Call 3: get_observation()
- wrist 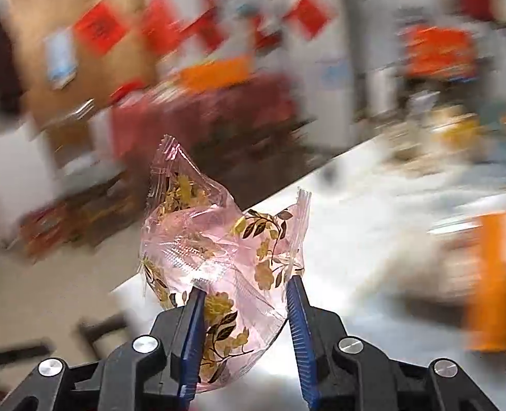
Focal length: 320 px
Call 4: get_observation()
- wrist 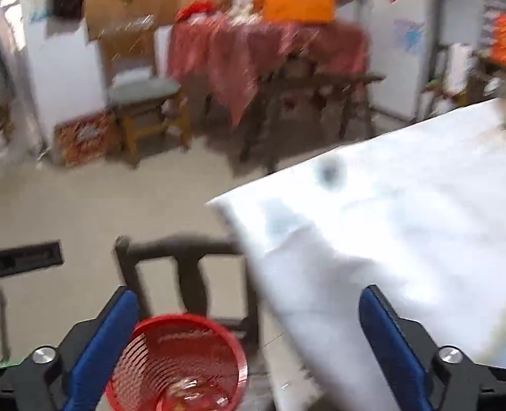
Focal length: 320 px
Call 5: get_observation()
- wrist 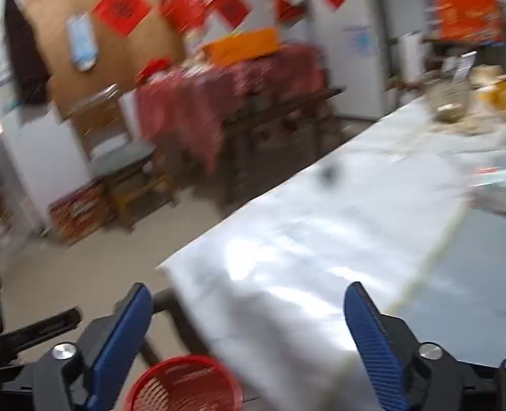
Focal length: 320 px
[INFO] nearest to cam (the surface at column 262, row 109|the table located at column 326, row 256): the table located at column 326, row 256
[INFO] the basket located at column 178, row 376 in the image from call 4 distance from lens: 0.53 m
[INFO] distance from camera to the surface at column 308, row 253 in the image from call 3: 0.35 m
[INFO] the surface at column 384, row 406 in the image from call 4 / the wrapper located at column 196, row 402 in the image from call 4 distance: 0.47 m
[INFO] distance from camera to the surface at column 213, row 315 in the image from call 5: 0.27 m
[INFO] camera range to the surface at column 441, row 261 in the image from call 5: 0.23 m
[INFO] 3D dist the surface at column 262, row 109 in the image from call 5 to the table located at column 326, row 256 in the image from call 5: 1.58 m
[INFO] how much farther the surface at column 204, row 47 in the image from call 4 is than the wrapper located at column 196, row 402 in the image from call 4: 1.03 m
